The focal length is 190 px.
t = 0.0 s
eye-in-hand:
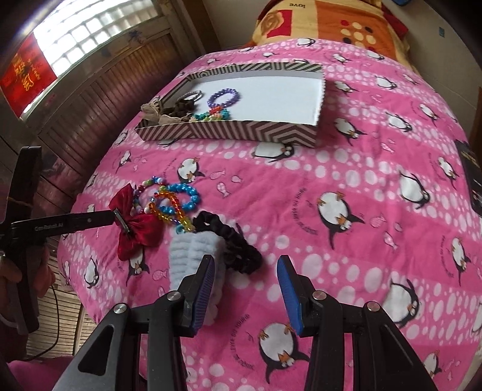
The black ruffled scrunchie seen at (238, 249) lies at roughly 15 cm from the camera.
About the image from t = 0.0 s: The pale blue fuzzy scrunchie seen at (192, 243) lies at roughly 16 cm from the camera.
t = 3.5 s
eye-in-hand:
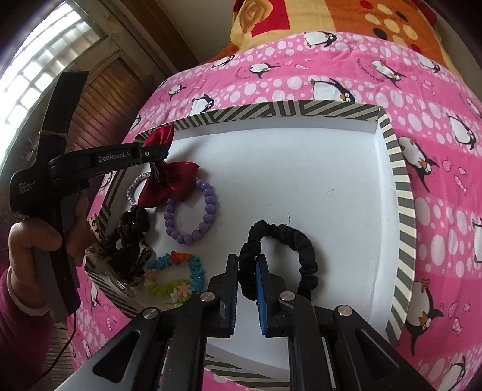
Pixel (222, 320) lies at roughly 7 cm from the camera.
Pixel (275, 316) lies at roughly 7 cm from the camera.
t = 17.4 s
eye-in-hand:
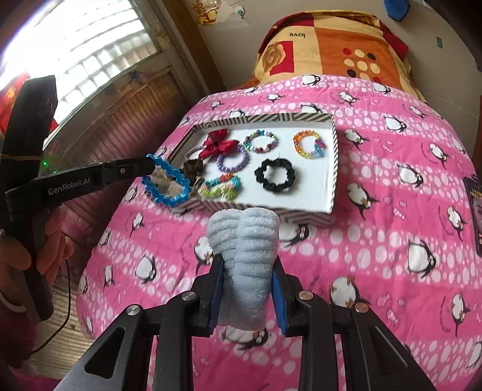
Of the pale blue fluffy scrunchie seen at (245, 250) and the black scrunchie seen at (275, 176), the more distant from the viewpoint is the black scrunchie.
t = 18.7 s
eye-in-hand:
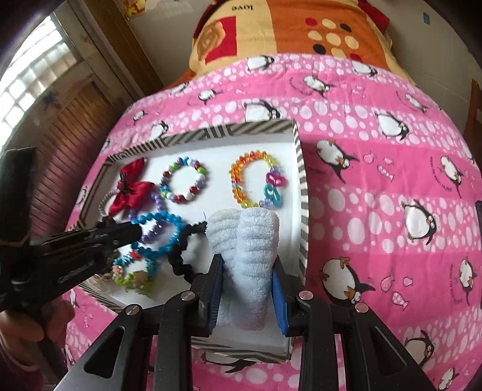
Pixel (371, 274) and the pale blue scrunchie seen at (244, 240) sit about 12 cm from each other.
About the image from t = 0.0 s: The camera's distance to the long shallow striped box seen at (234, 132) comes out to 23 cm.
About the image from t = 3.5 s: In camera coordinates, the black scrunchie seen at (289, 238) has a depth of 13 cm.
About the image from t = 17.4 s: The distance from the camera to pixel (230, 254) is 11 cm.
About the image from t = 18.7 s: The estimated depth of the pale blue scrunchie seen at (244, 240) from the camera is 11 cm.
